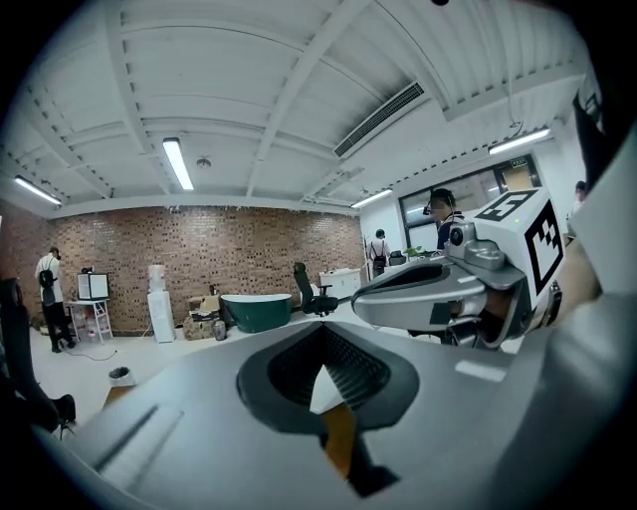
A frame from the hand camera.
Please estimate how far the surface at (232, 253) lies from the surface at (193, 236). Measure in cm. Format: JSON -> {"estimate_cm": 95.7}
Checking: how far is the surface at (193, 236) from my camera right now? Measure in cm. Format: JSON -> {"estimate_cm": 271.3}
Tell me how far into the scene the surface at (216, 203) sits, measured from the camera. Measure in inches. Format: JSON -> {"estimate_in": 116.3}
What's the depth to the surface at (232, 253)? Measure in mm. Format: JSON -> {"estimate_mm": 3139}
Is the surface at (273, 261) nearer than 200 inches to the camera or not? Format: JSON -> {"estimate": true}
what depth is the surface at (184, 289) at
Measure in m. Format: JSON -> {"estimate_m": 2.384}
